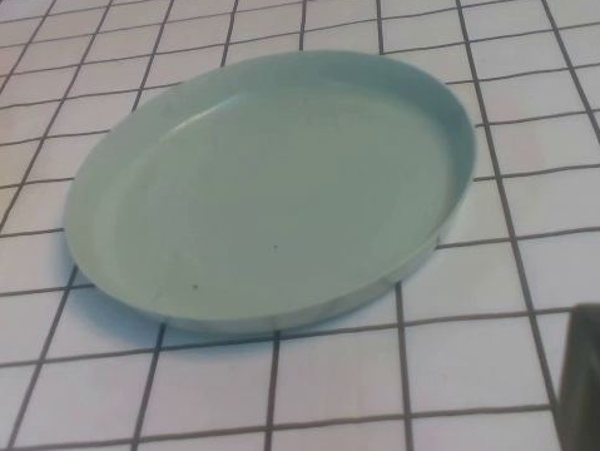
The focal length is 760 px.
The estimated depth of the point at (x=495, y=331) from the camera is 12 in.
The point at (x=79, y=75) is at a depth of 21 in.
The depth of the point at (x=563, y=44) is 18 in.
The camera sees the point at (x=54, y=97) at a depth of 20 in.
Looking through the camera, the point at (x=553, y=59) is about 17 in away.
